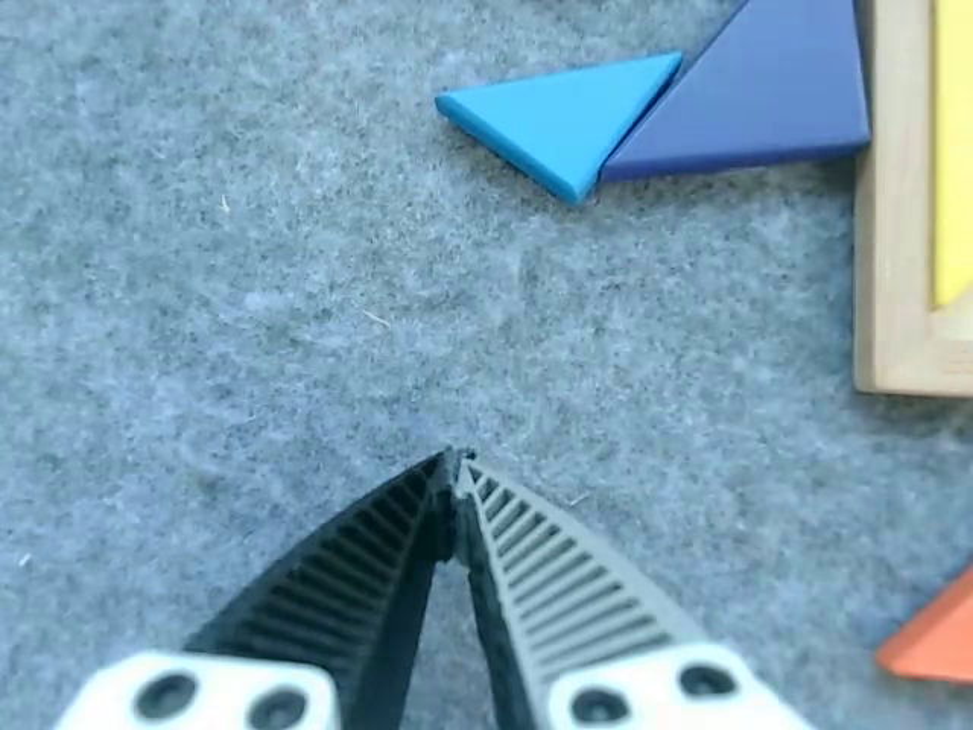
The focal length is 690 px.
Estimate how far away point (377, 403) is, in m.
0.136
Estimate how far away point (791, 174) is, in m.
0.129
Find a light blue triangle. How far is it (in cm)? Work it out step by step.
Position in the image: (570, 114)
Endpoints: (557, 73), (580, 200)
Apparent size = √((580 - 557)² + (200 - 73)²) = 129 px
True size ≈ 2.4 cm
Distance from the camera = focal length × true size / apparent size = 690 × 2.4 / 129 = 12.8 cm
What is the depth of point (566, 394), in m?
0.131
